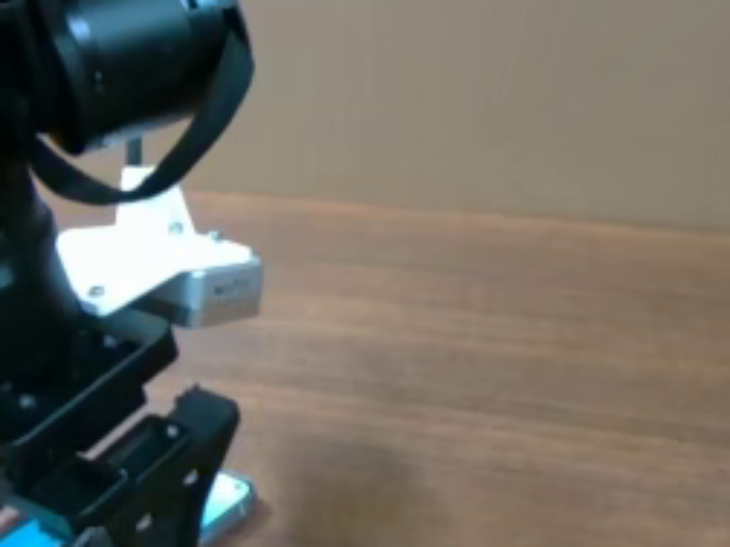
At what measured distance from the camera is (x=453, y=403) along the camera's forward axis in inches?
17.94

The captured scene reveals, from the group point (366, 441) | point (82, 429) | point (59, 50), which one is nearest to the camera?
point (59, 50)

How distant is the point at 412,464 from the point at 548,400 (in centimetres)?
7.5

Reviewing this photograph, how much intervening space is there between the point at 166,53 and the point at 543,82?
14.13 inches

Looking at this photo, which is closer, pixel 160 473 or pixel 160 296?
pixel 160 473

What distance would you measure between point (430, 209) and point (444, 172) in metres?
0.029

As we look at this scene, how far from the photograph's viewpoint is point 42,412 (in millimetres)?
302

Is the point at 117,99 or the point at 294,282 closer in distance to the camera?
the point at 117,99

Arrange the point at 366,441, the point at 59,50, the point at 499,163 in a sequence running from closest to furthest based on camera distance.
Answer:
1. the point at 59,50
2. the point at 366,441
3. the point at 499,163

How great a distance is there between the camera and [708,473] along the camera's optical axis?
1.258 ft

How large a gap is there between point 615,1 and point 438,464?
1.037 ft

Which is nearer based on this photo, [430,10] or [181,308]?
[181,308]

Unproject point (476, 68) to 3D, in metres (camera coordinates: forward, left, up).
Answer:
(0.618, -0.074, 0.136)

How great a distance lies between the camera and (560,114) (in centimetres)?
60.7

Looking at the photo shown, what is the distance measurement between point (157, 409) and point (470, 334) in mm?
159

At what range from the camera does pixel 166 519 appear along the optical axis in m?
0.334

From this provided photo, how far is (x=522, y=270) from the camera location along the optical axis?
572 mm

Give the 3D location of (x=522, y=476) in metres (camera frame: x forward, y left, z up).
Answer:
(0.400, -0.068, -0.087)

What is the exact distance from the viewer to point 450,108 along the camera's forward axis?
638 millimetres

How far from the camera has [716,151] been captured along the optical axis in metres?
0.576

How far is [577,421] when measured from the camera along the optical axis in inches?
16.85

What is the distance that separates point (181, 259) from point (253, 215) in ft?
1.088

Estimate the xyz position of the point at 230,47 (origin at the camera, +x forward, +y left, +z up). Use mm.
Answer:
(308, 40, 71)
